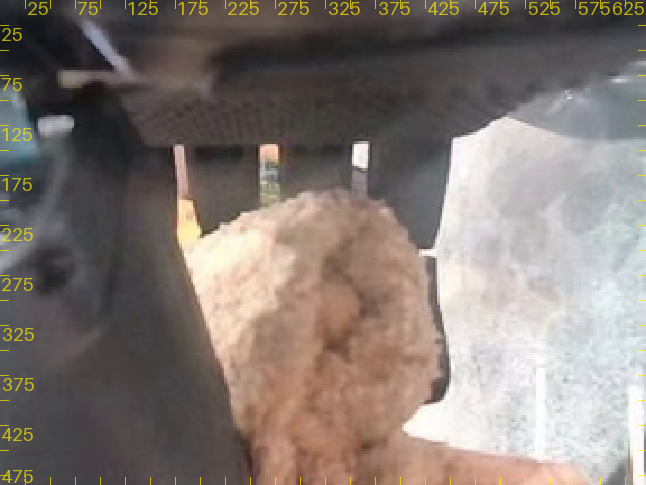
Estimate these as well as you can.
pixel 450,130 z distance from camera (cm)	7.7
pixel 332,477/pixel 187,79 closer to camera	pixel 187,79
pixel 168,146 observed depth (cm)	6.8
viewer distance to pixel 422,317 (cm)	8.7
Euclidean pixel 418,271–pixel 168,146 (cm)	4.2
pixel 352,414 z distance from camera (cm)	8.2
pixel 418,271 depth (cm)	9.0
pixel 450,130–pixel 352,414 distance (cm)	4.0
